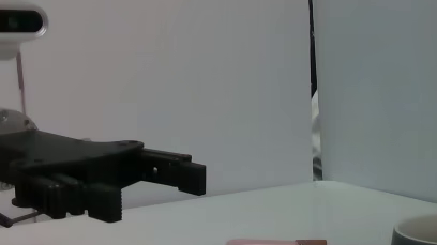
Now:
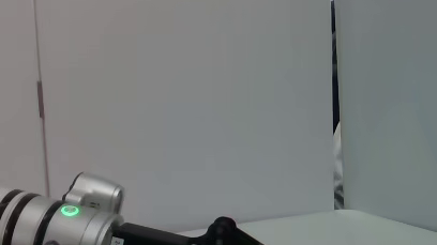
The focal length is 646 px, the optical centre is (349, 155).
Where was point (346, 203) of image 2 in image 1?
[325, 175]
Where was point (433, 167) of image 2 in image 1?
[411, 135]
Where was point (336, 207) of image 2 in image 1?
[315, 178]
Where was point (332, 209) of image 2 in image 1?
[311, 180]
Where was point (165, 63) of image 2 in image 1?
[143, 35]
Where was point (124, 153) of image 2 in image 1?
[104, 125]
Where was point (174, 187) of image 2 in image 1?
hidden
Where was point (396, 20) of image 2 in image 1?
out of view
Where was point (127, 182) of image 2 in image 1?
hidden
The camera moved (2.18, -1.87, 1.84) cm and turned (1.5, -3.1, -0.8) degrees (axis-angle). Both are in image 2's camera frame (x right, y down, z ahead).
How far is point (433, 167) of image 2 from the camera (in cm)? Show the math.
In image 1: (411, 135)
Lens distortion: small
Corrected for the turn = (411, 135) rotated by (-1.5, 3.1, 0.8) degrees = (447, 153)
Shift in x = 447 − 433 = 14 px
Pixels from centre = 447 − 349 = 98 px
Depth = (focal length × move right − pixels from centre × move ahead) / shift = (646 × 2.18 − 98 × 1.84) / 14 = (1408.28 − 180.32) / 14 = 1227.96 / 14 = 87.7 cm
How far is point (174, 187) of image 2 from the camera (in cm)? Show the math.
In image 1: hidden, so can't triangulate
Depth ≈ 90.7 cm
